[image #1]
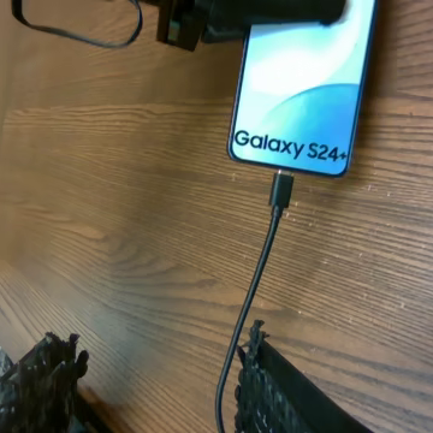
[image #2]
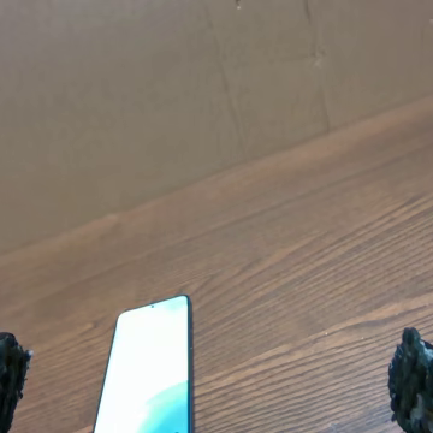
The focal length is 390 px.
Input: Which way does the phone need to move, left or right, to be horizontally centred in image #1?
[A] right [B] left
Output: B
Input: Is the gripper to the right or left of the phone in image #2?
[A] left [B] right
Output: B
